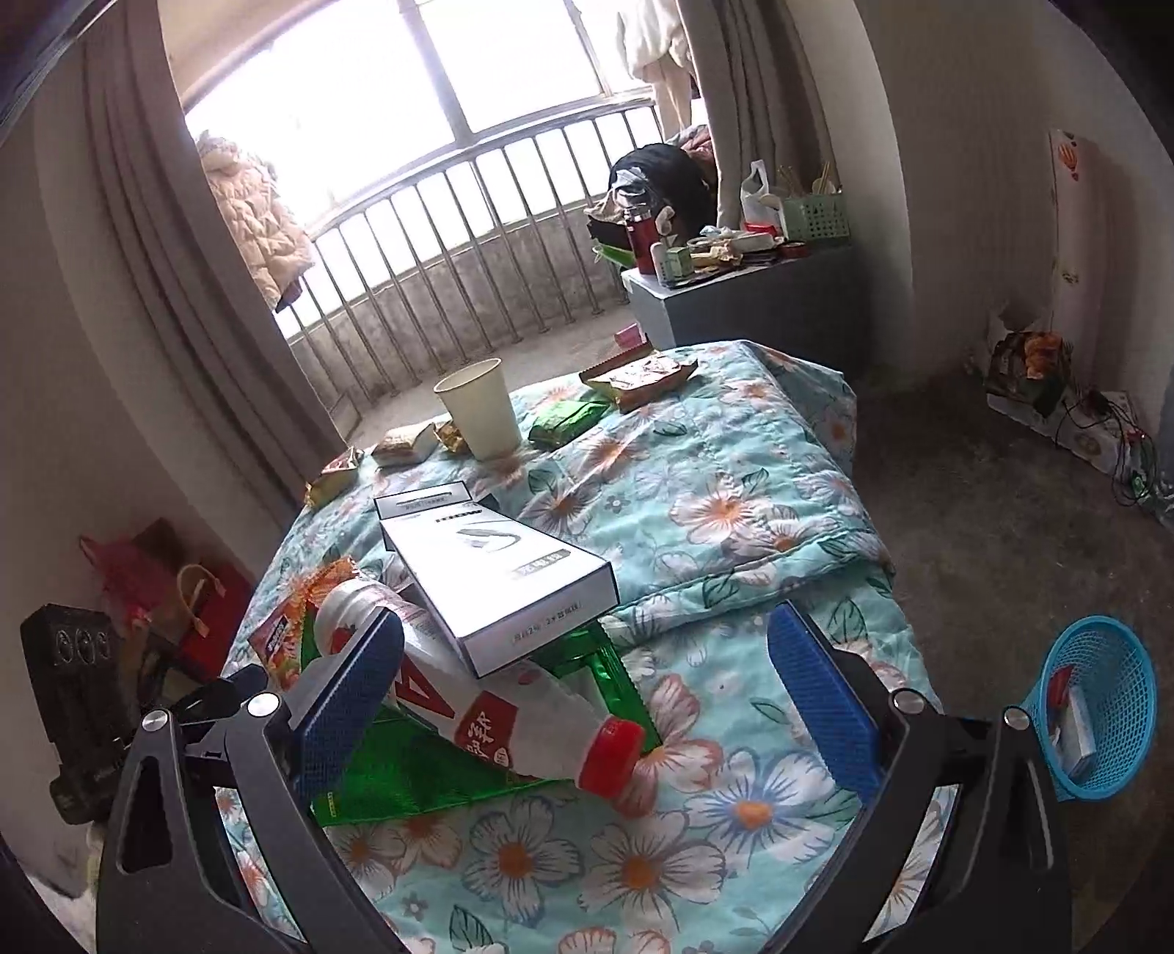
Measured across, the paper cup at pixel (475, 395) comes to 58 mm.
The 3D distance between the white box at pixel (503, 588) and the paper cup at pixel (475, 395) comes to 250 mm.
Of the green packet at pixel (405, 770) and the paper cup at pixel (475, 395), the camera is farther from the paper cup.
